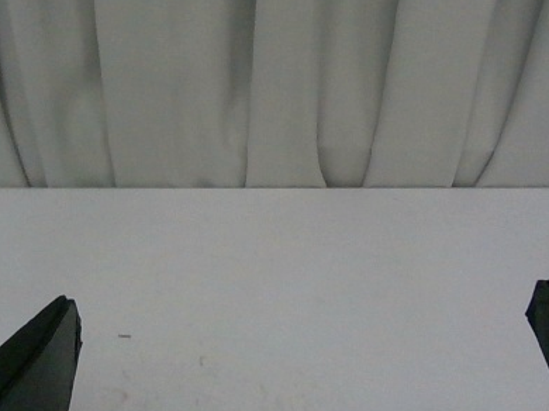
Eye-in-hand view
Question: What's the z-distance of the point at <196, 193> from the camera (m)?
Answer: 0.59 m, roughly.

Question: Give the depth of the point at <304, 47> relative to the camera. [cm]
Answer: Estimated at 46 cm.

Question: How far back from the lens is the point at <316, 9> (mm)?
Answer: 447 mm, roughly.

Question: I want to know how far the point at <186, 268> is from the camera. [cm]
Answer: Depth: 50 cm.

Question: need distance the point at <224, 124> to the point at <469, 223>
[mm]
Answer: Close to 261 mm.

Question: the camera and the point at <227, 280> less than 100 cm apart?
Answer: yes

